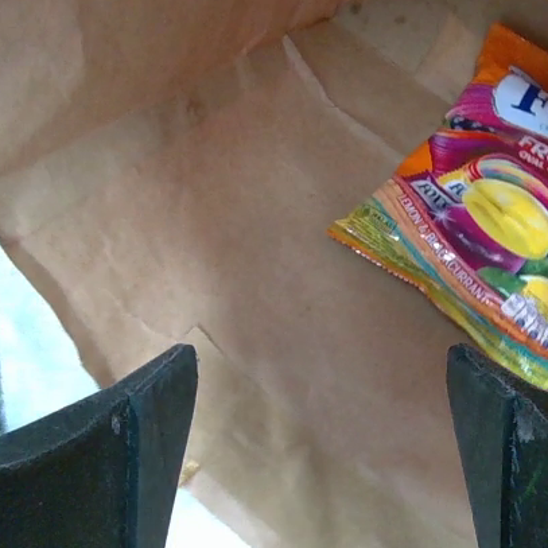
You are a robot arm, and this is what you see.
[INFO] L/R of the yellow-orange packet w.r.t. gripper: Right.
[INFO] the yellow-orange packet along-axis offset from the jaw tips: 4.5 inches.
